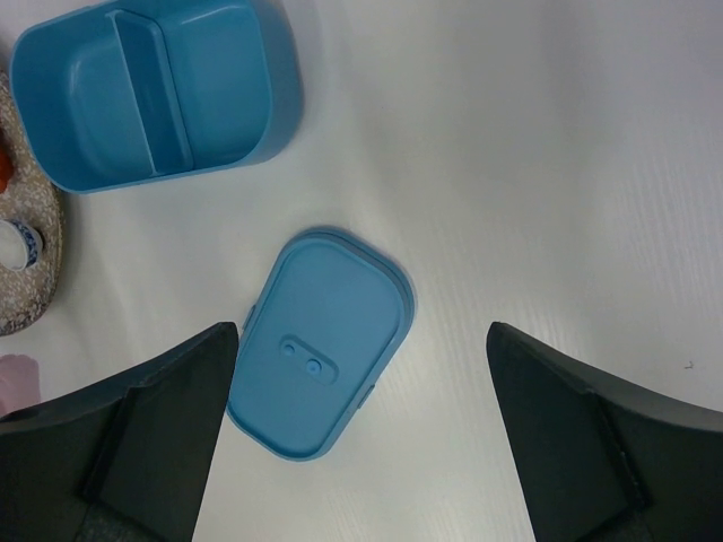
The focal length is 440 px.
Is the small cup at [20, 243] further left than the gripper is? Yes
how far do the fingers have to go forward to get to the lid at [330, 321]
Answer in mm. Approx. 89 mm
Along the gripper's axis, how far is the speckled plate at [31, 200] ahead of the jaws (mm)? Approx. 195 mm
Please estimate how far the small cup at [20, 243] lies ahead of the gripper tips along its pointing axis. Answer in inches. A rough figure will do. Approx. 6 in
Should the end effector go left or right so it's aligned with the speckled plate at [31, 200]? Left
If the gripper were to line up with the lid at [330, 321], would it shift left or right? Left
